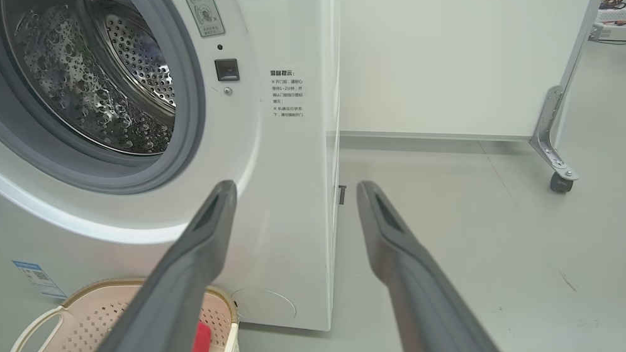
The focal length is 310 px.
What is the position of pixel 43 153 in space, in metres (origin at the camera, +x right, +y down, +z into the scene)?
(-0.347, -0.029, 0.362)

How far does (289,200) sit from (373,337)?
1.060 feet

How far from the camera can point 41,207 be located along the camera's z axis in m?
0.402

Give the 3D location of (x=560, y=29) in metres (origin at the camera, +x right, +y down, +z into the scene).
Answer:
(0.554, -0.329, 0.713)

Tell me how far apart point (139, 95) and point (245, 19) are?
0.546 metres

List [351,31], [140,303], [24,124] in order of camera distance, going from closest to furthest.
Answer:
1. [140,303]
2. [24,124]
3. [351,31]

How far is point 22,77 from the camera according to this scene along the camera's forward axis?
0.372 metres

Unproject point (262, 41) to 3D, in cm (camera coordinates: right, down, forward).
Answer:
(-4.0, -10.7, 23.9)

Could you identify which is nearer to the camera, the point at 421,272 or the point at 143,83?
the point at 421,272

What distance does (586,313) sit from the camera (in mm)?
553

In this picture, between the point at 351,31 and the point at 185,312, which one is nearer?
the point at 185,312

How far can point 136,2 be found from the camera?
9.31 inches

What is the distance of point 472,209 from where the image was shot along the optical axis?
30.34 inches

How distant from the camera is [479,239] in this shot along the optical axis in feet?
2.282

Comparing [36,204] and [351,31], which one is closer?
[36,204]

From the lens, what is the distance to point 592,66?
1.531 metres

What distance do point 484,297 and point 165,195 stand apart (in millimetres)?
561

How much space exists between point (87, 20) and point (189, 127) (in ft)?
1.588

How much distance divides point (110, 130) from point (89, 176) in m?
0.229

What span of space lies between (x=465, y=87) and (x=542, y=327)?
0.556 m

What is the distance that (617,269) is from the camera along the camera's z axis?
2.034 feet

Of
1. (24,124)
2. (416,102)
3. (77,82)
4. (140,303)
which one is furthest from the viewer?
(416,102)

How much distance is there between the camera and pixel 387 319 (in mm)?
546
